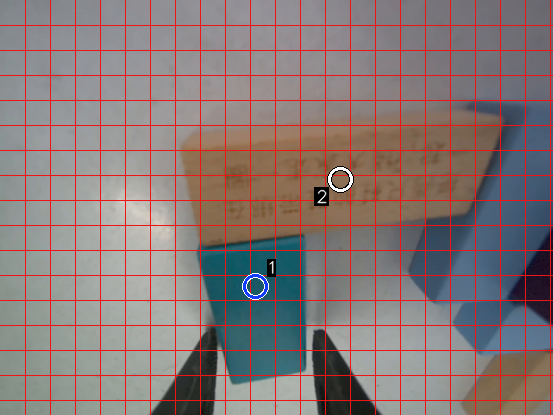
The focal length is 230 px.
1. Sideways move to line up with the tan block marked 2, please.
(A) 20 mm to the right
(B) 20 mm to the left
A
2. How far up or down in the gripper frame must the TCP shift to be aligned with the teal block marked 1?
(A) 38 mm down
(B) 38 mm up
B
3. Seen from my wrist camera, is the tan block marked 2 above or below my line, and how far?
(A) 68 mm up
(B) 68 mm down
A
